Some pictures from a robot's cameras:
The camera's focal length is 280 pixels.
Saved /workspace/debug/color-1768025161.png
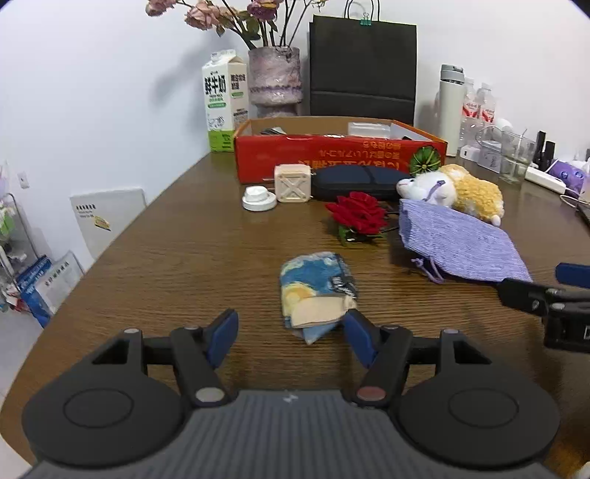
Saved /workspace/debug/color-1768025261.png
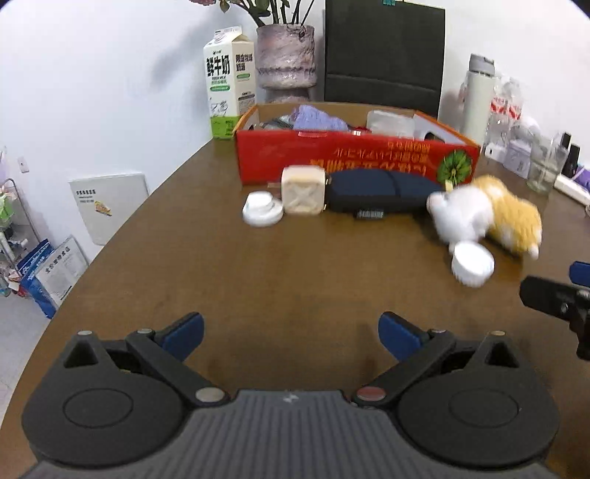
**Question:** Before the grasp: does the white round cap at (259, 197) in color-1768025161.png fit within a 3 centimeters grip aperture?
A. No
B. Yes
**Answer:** A

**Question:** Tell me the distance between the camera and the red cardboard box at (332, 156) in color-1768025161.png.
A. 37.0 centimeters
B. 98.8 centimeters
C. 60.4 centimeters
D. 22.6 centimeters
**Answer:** A

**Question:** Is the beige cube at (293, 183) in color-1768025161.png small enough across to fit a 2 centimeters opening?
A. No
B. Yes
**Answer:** A

